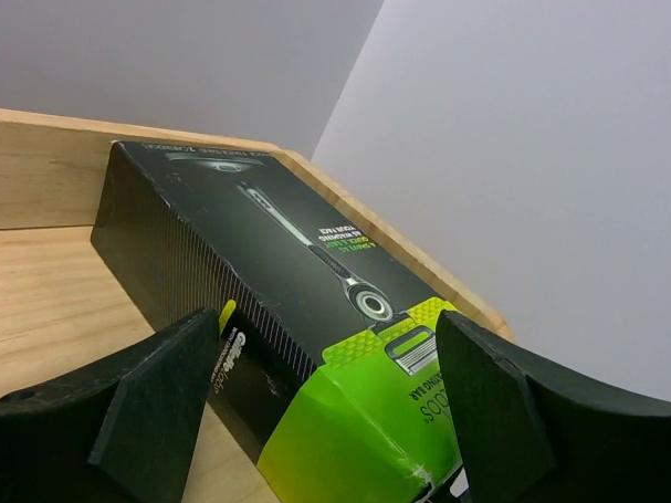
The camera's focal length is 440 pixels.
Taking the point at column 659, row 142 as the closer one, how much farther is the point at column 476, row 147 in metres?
0.064 meters
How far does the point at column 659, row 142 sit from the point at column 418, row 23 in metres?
0.185 meters
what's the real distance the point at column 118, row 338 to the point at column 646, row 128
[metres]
0.310 meters
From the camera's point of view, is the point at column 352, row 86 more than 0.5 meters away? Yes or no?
no
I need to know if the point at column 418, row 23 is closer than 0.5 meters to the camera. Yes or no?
yes
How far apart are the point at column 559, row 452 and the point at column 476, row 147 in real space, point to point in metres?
0.289 meters
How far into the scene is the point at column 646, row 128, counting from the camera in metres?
0.264 meters
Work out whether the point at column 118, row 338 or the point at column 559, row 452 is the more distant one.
the point at column 118, row 338
